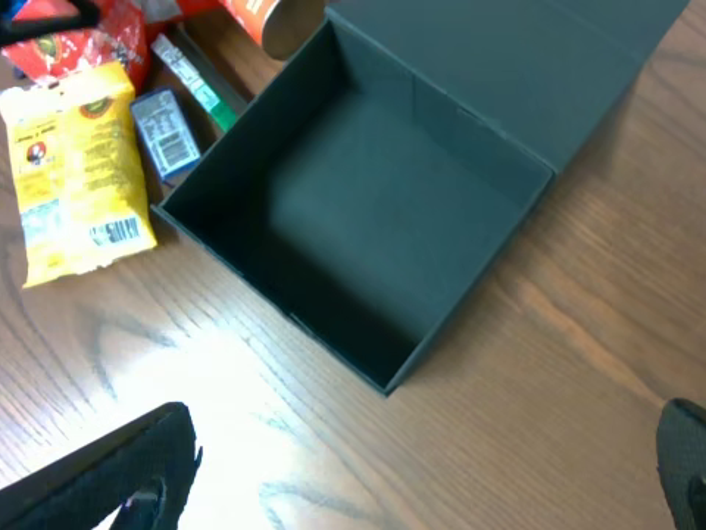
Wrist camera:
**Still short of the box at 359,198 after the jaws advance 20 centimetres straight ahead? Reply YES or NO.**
YES

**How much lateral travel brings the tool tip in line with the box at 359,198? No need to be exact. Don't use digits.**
left: five centimetres

